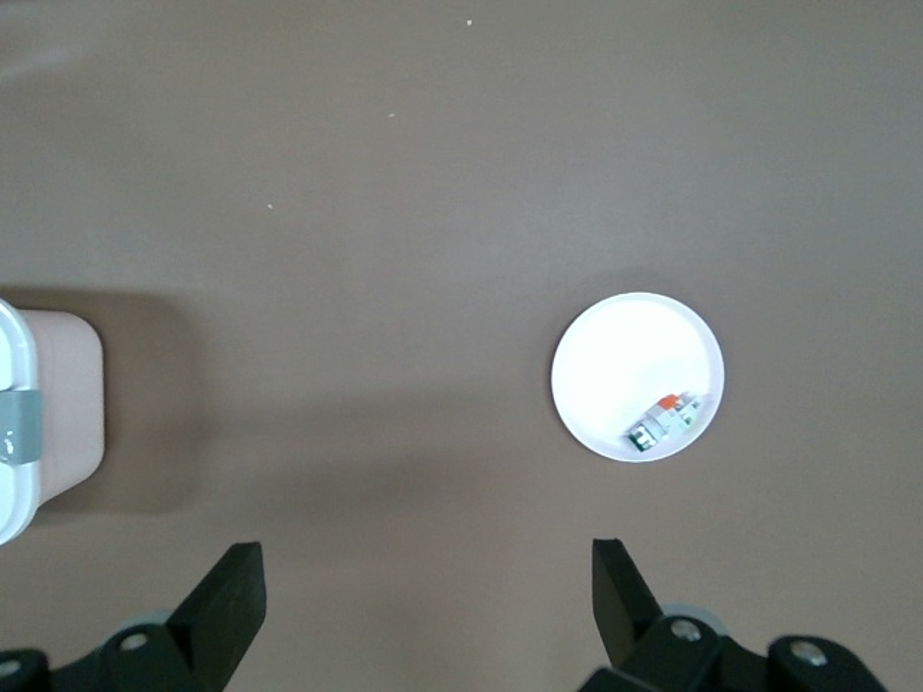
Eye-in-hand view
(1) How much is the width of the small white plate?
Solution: 187 mm
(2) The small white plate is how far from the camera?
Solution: 614 mm
